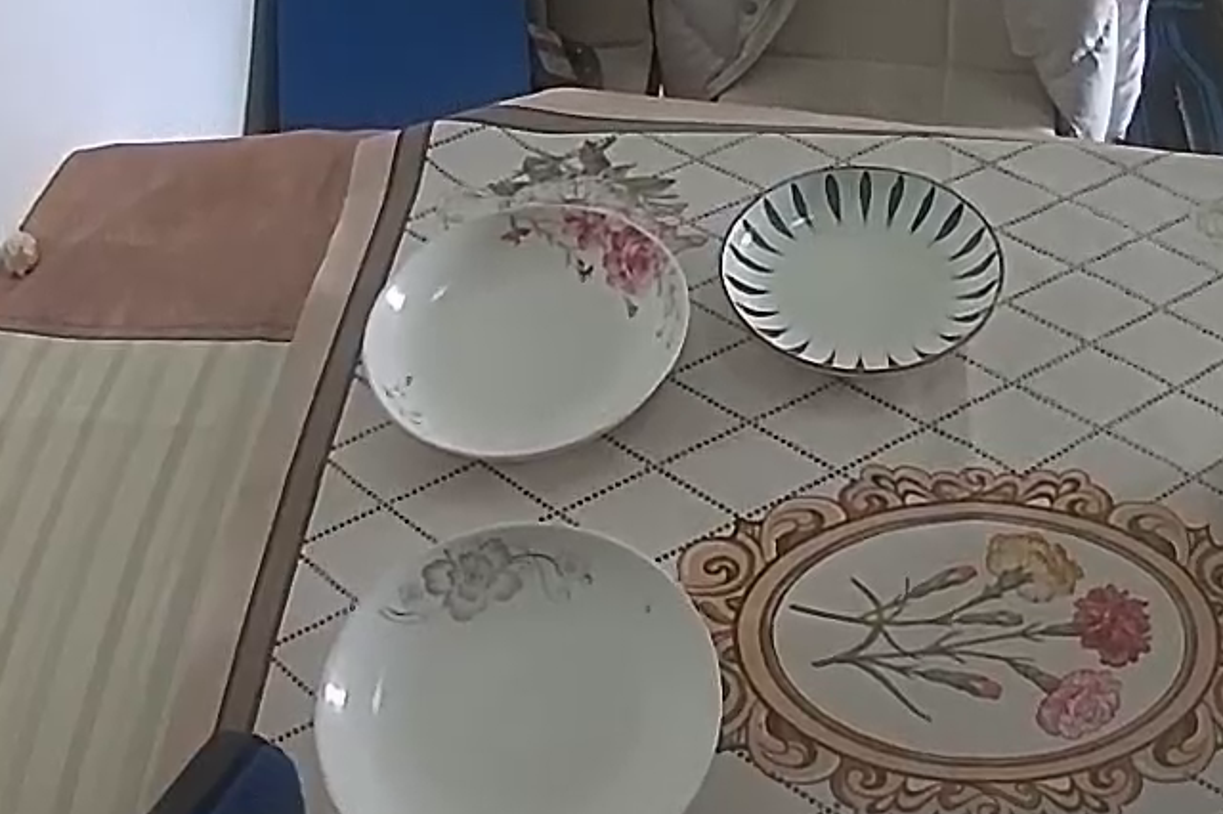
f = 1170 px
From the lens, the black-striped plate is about 78.4 centimeters away.
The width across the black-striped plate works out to 18.5 centimeters.
